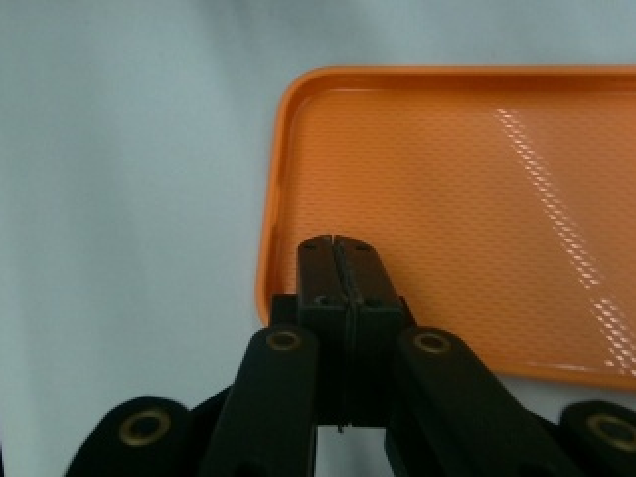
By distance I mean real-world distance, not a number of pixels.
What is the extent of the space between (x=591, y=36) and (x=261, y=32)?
0.313 ft

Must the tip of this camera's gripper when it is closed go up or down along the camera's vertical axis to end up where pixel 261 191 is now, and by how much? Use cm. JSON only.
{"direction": "up", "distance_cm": 2.0}

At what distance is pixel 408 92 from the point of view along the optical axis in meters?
0.126

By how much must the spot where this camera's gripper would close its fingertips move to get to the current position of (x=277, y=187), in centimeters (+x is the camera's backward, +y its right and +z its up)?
(-0.9, -1.3, 2.1)

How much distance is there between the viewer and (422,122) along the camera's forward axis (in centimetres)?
12.4

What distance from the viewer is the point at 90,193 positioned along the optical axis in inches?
4.99

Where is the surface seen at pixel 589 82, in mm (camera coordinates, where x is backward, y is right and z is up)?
(-121, 73, 42)

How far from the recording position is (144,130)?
5.11 inches

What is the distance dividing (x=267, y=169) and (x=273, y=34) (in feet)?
0.146

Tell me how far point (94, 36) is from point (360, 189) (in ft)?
0.338

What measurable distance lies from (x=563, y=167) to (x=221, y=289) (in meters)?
0.097

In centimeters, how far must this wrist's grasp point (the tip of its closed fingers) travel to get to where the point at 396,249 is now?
2.0

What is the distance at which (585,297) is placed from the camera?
11.2 cm

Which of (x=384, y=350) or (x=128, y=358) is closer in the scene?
(x=384, y=350)

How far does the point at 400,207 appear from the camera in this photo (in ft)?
0.393

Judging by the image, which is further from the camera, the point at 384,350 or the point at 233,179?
the point at 233,179

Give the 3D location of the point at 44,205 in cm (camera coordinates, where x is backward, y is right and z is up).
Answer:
(-12.7, -8.4, 1.0)

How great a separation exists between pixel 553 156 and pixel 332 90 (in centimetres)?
6.3

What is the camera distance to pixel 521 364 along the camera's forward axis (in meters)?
0.105

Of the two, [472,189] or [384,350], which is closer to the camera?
[384,350]

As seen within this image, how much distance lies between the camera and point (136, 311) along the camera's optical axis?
0.387 feet

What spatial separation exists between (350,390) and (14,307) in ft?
0.347

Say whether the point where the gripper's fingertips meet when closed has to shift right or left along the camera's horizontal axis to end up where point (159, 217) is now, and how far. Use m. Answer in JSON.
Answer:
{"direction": "left", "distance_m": 0.047}

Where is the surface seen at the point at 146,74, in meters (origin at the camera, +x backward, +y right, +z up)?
(-0.134, -0.055, 0.052)

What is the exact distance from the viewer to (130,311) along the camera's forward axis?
0.388ft
